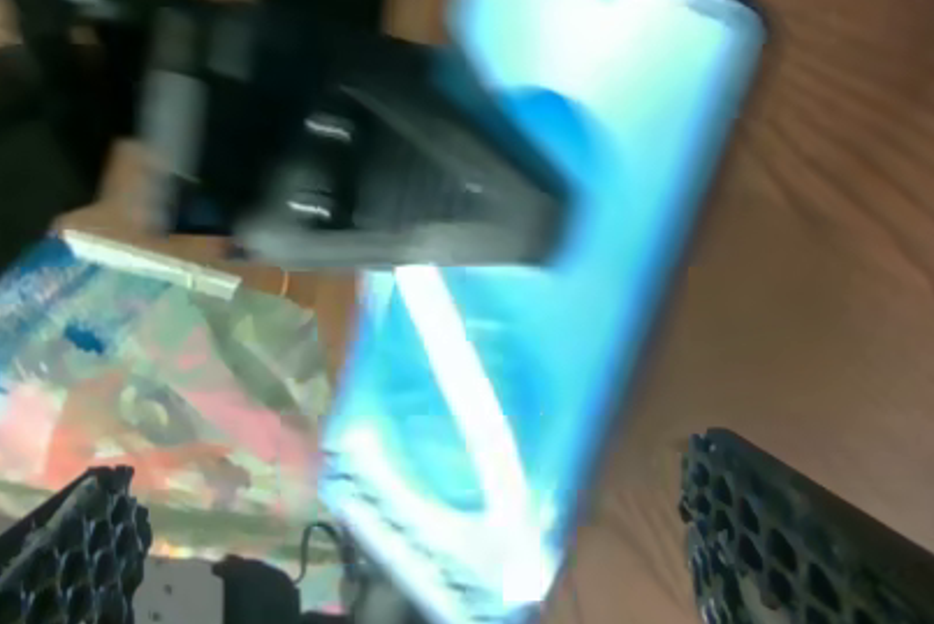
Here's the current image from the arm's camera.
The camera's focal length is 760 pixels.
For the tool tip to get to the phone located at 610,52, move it 4.5 cm right, 4.2 cm up and 8.0 cm forward.
